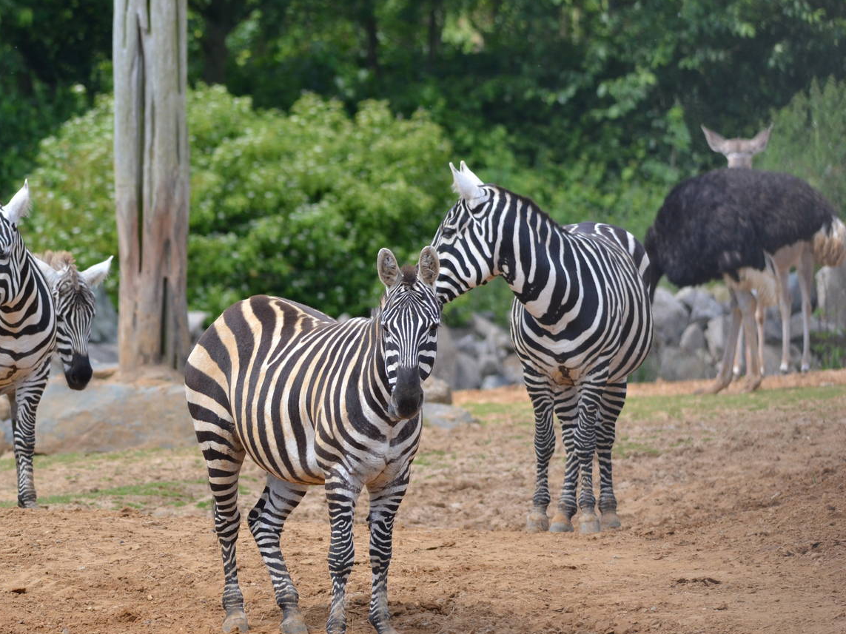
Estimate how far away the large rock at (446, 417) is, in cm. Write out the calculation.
Edge pixels: (422, 414), (476, 420)
Actual size ≈ 28.4 cm
Size in pixels = √((476 - 422)² + (420 - 414)²) = 54 px
Focal length ≈ 12260 px
Depth = focal length × actual size / size in pixels = 12260 × 28.4 / 54 = 6447.9 cm
